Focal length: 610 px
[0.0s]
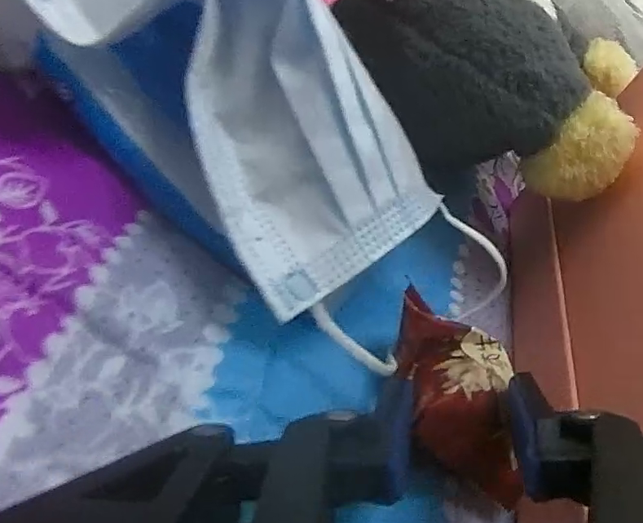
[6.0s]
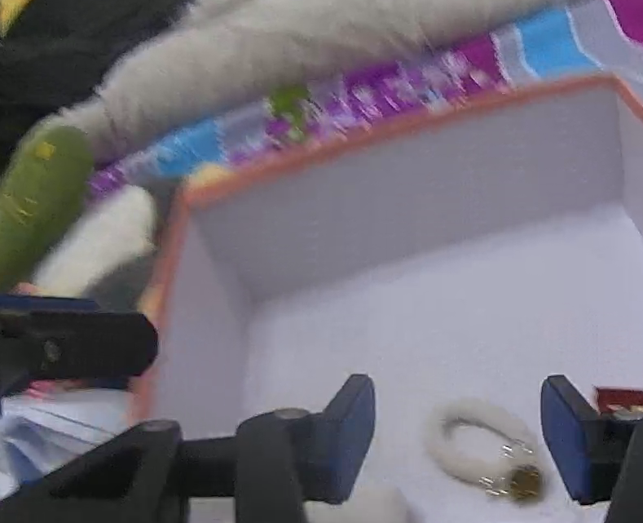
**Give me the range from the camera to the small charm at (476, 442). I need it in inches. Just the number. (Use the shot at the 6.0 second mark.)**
13.2

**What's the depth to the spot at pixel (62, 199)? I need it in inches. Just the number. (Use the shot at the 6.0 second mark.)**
17.5

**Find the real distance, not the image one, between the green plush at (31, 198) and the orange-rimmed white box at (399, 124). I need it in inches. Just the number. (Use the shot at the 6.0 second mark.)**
11.5

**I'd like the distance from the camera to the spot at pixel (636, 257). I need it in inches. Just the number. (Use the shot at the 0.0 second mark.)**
7.3

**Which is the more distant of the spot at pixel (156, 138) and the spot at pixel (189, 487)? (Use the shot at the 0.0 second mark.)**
spot at pixel (156, 138)

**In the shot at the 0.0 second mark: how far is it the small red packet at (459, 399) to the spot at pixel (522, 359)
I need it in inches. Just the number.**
3.9

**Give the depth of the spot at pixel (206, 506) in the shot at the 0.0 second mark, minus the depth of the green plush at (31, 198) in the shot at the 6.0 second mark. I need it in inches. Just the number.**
-14.4

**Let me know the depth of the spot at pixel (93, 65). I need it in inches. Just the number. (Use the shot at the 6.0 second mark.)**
27.8

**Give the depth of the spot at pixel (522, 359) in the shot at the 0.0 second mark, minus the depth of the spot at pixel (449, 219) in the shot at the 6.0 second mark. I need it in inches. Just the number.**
-8.3

